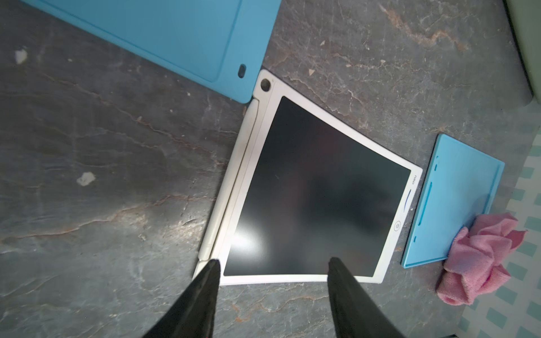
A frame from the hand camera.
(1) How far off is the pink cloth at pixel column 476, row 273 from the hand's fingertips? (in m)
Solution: around 0.427 metres
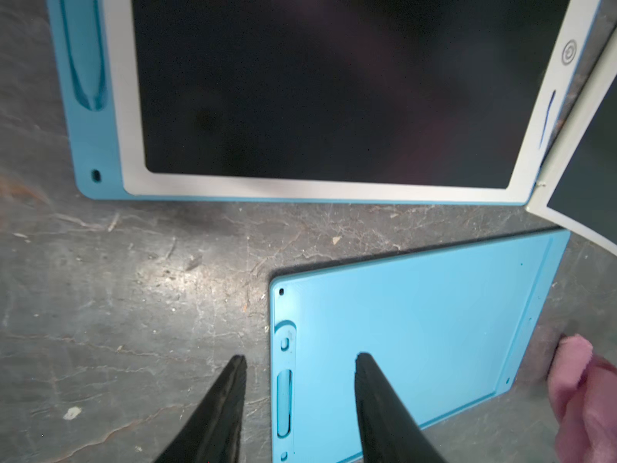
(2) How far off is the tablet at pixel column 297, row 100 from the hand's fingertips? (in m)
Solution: around 0.110 metres
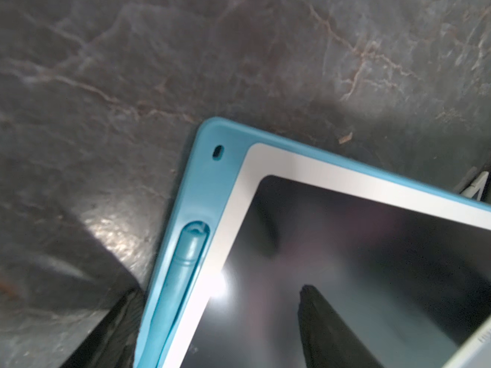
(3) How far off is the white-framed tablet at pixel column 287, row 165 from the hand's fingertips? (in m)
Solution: around 0.056 metres
